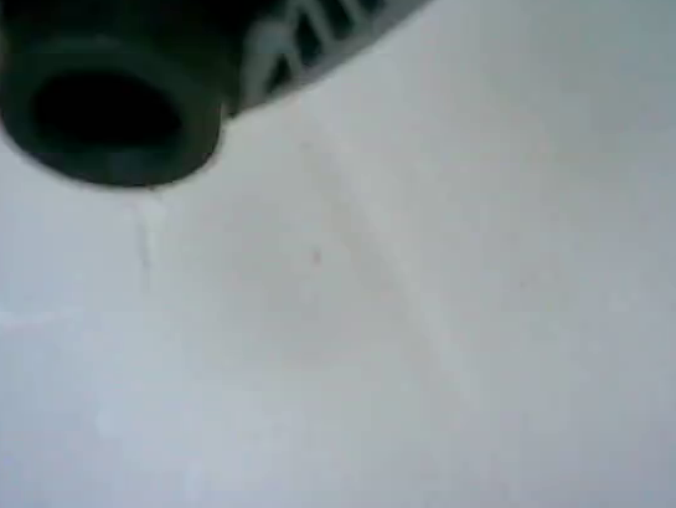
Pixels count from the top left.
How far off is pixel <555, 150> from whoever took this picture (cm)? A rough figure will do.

~19 cm

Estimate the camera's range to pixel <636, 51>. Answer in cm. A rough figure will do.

~18 cm

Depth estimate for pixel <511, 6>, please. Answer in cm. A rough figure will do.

~19 cm

